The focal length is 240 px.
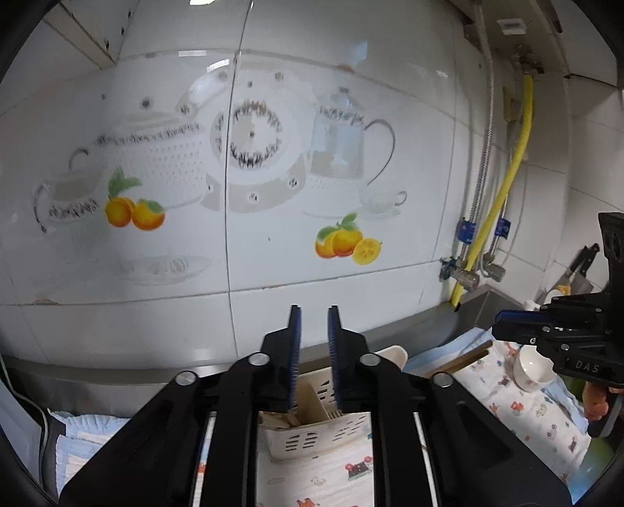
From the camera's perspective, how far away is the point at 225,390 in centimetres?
6.2

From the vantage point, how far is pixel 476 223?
408 mm

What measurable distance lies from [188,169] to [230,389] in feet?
0.630

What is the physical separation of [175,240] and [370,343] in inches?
12.24

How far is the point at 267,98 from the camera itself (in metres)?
0.190

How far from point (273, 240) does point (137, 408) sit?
315 millimetres

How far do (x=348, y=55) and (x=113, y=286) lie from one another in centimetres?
35.9

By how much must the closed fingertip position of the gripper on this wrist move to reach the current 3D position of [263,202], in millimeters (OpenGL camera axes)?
(-50, 84, -99)

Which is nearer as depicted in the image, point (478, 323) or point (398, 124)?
point (398, 124)

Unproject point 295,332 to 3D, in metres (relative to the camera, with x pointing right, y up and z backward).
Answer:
(-0.008, -0.034, -0.099)

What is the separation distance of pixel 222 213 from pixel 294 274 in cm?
10.8

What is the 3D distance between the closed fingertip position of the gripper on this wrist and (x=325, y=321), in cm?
20.7

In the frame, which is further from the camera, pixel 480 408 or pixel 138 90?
pixel 138 90

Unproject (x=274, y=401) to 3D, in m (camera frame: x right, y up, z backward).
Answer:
(-0.013, -0.048, -0.066)

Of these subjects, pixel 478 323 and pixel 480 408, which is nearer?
pixel 480 408

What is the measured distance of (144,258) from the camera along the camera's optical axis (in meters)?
0.195

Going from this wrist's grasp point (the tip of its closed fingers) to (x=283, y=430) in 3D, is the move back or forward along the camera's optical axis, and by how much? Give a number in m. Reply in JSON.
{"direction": "forward", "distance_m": 0.051}

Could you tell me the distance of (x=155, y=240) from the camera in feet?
0.641

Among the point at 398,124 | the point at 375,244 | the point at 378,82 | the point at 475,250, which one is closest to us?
the point at 378,82

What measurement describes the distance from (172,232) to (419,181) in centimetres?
31.3

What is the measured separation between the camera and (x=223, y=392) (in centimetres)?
6.0

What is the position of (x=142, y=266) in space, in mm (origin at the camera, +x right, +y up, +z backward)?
(-173, -14, -197)

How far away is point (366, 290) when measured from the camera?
13.33 inches

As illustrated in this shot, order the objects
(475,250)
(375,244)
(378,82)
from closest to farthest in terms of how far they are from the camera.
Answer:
1. (378,82)
2. (375,244)
3. (475,250)

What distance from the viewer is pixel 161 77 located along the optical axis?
0.138m

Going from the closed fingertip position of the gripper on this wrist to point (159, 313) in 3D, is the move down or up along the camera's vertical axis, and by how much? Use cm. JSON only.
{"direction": "down", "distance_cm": 3.3}

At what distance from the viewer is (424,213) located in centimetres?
33.3
